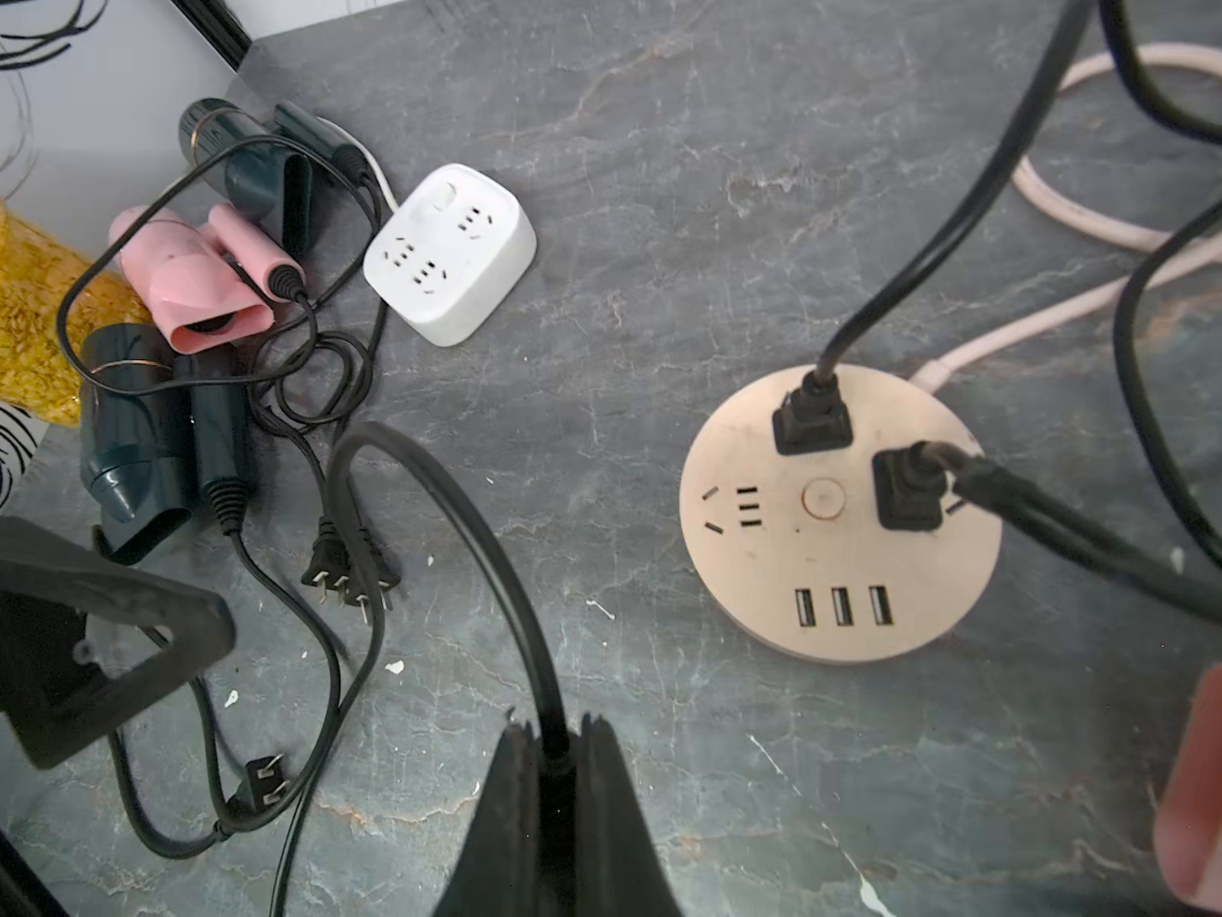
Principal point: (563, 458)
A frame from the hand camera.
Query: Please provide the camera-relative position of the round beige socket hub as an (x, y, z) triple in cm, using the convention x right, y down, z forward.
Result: (10.2, 4.5, 18.5)
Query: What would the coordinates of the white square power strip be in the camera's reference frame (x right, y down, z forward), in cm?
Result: (-6.4, -11.8, 31.4)
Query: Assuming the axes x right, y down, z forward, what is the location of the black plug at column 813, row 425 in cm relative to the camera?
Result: (9.4, -1.1, 18.6)
